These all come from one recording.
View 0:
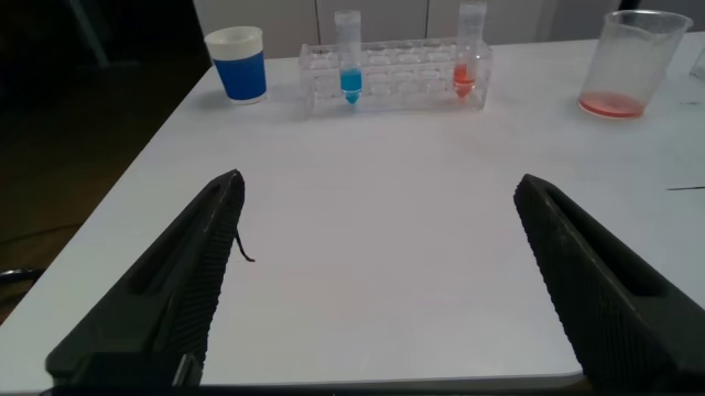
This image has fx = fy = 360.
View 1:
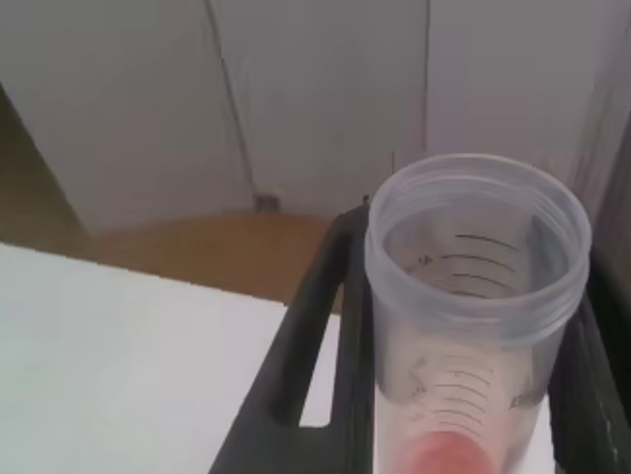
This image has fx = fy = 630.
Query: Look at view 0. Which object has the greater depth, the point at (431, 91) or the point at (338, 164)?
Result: point at (431, 91)
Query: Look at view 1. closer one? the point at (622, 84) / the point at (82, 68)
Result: point at (622, 84)
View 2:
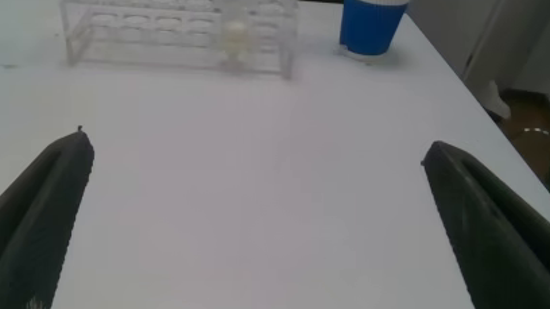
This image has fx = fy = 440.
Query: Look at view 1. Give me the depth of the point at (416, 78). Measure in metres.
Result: 1.129
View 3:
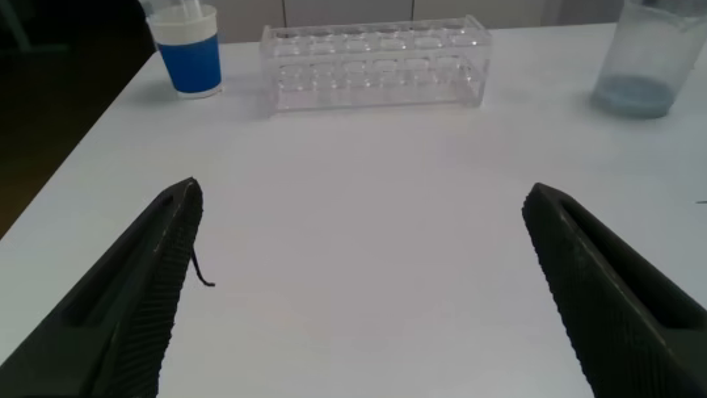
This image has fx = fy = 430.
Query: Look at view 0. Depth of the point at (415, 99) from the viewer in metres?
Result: 0.470
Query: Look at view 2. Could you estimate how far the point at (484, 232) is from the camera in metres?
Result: 0.096
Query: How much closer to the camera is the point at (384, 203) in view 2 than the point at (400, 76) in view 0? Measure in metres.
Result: 0.108
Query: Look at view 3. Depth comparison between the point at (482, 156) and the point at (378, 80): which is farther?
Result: point at (378, 80)
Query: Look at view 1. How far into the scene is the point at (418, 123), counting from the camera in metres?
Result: 1.198
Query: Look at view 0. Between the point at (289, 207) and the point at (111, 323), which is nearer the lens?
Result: point at (111, 323)
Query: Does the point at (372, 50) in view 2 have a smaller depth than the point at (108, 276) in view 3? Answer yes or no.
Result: no
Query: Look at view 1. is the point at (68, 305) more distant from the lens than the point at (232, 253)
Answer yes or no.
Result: no
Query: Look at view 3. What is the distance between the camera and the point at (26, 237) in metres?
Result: 0.320
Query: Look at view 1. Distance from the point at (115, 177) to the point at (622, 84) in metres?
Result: 1.066
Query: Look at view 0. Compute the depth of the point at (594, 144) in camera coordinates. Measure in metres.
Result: 0.390
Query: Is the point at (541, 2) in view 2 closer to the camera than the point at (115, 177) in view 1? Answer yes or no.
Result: no
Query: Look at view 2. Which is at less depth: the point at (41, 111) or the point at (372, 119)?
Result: point at (41, 111)
